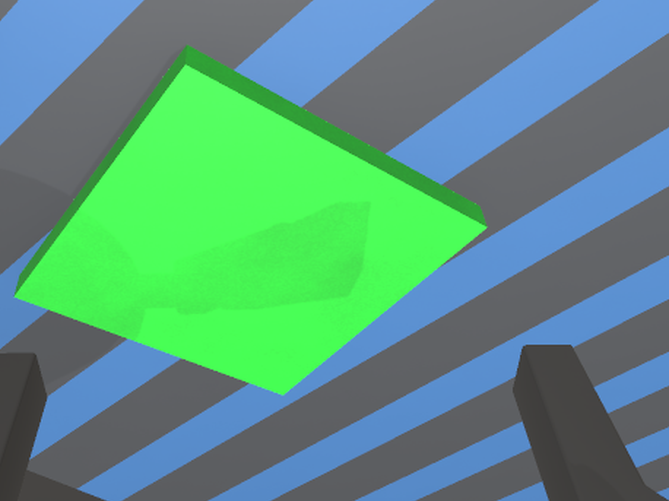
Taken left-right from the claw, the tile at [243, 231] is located 8mm left.
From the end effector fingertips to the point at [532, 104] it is 99mm.
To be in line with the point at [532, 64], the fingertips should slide 62mm right.
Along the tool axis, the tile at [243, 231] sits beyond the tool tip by 68mm.
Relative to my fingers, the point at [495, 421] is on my right.
